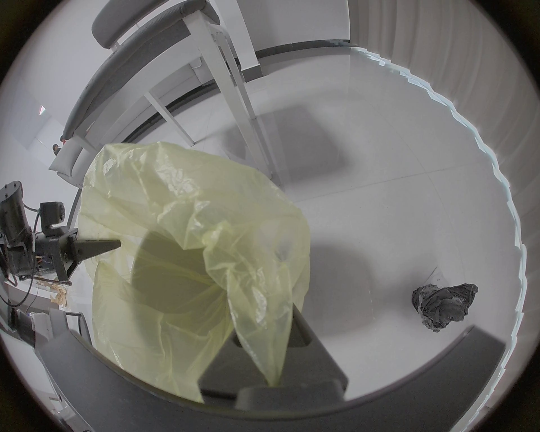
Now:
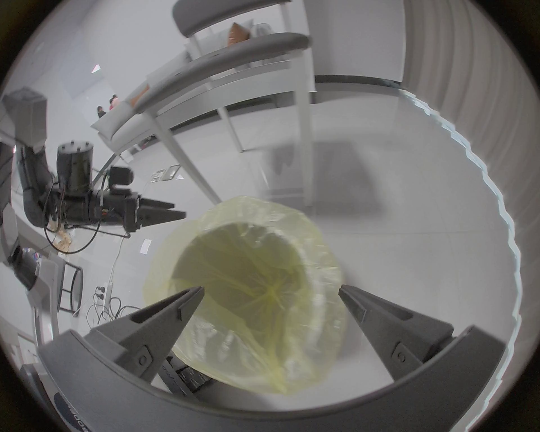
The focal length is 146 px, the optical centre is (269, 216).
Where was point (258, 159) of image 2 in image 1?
[211, 146]
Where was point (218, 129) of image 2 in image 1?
[166, 131]
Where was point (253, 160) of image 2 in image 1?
[206, 149]
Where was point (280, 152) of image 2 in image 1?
[233, 132]
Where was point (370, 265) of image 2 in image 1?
[350, 225]
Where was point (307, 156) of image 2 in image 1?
[244, 124]
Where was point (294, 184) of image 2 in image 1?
[251, 162]
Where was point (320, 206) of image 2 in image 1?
[282, 176]
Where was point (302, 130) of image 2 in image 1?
[227, 96]
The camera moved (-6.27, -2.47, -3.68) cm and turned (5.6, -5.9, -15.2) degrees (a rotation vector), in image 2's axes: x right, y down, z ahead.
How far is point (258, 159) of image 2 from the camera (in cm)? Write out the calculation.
Same point in image 1: (211, 146)
Lens distortion: too large to triangulate
Depth: about 67.9 cm
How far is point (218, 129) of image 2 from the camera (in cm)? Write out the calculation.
Same point in image 1: (166, 131)
Lens distortion: too large to triangulate
Depth: about 100.7 cm
